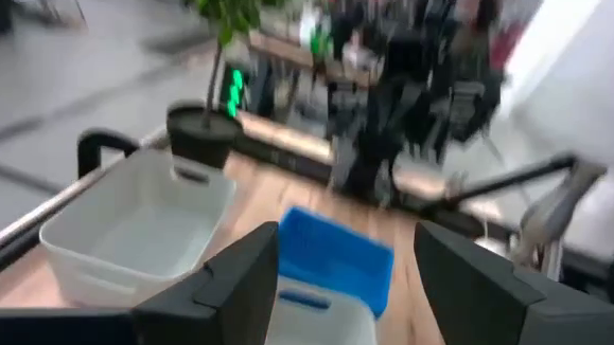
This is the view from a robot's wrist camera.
How far back from the lens is point <204, 185>? A rough figure will do. Use a full sentence. Along the camera's viewing axis, point <204, 185> is 19 inches out.
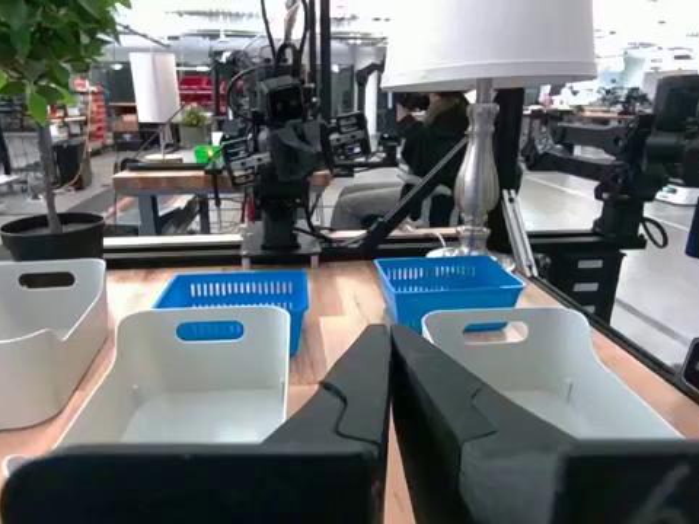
How far back from the lens is point <297, 256>? A rough figure will do. Use a full sentence. Along the camera's viewing axis, point <297, 256> is 29 inches out.
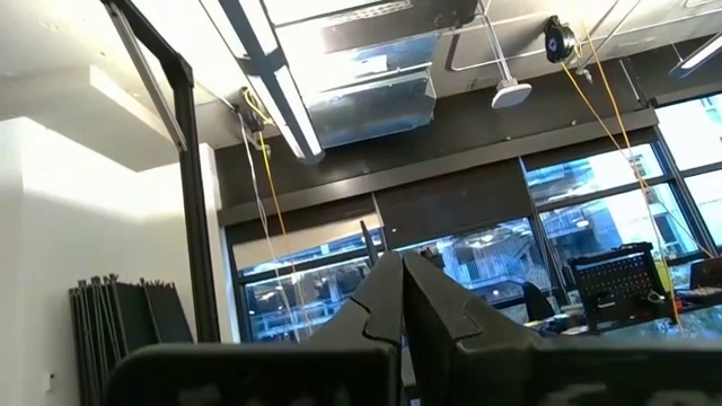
How far back from the lens is point <314, 267>? A rough figure will do. Use a full sentence. Along the camera's viewing axis, point <314, 267> is 144 inches out.
